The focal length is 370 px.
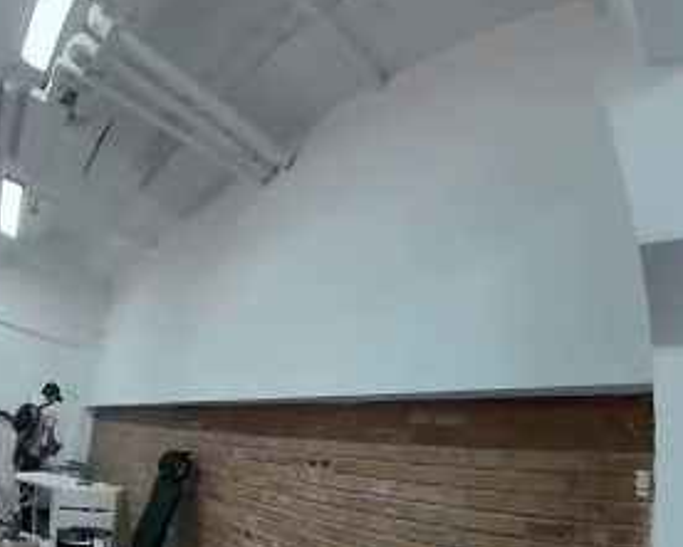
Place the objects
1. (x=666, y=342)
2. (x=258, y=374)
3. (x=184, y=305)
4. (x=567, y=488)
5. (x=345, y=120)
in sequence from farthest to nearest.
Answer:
(x=184, y=305) → (x=345, y=120) → (x=258, y=374) → (x=567, y=488) → (x=666, y=342)

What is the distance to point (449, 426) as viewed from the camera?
3.192 ft

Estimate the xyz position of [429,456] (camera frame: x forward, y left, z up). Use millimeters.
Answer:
(972, -244, -529)

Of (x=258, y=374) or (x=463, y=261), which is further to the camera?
(x=258, y=374)

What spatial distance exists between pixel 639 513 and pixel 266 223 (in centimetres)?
207.8

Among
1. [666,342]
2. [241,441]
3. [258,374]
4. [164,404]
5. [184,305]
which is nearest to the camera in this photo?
[666,342]

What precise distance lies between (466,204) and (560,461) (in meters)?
0.818

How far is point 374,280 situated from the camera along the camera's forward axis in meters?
1.286

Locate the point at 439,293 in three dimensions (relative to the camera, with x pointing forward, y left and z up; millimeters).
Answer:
(1067, -280, -51)

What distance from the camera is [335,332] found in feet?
4.303

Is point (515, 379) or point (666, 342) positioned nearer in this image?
point (666, 342)

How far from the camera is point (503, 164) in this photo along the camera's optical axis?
3.738ft

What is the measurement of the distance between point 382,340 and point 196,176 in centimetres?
248.8

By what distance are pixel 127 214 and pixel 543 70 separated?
3.621 meters

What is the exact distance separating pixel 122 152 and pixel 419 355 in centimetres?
299.2

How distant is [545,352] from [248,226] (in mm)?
1898

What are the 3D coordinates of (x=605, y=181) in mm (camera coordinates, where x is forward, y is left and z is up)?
(861, -672, 286)

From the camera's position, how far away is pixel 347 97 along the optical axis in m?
2.189

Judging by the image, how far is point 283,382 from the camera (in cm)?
140.7

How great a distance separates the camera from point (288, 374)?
4.595 ft

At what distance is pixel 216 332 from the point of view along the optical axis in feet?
6.605

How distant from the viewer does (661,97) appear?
0.633 metres

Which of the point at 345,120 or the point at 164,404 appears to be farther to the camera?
the point at 164,404
